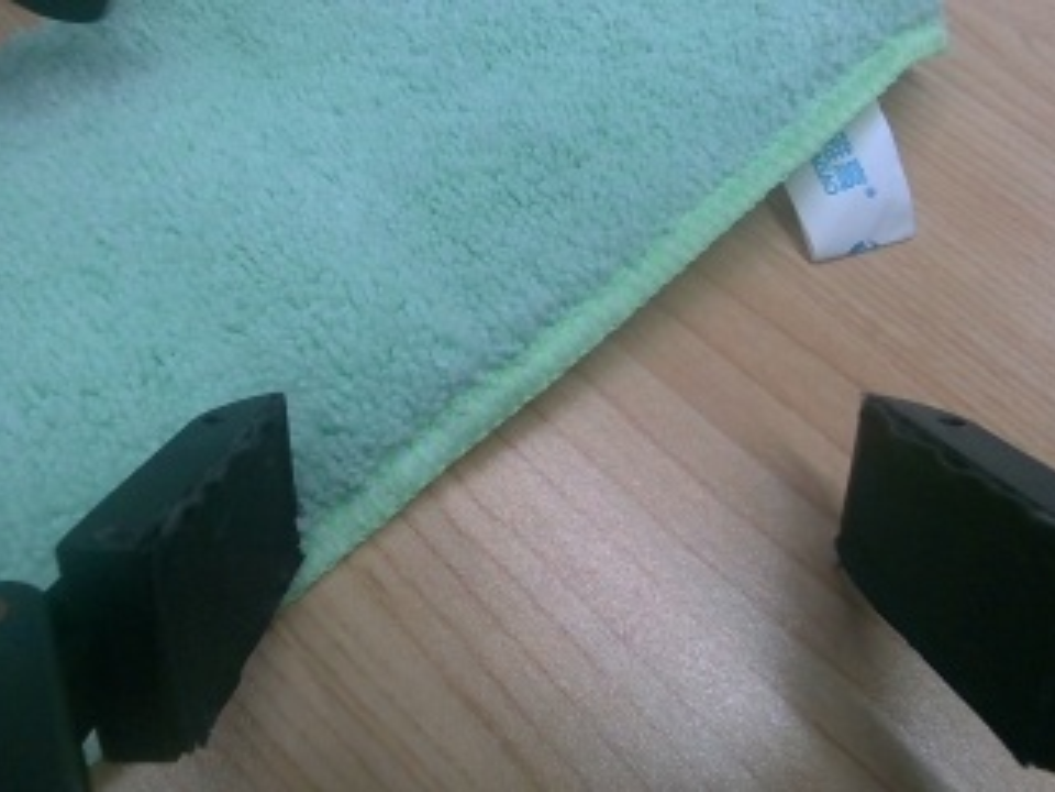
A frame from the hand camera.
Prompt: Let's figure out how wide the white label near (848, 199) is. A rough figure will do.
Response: 20 mm

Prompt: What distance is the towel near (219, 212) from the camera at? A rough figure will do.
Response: 108 mm

